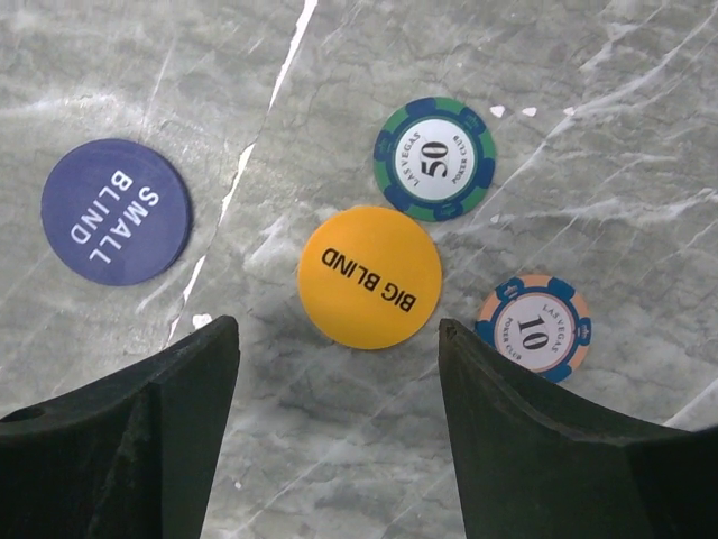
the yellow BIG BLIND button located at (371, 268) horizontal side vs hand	right
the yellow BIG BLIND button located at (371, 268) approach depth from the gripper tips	0.9 inches
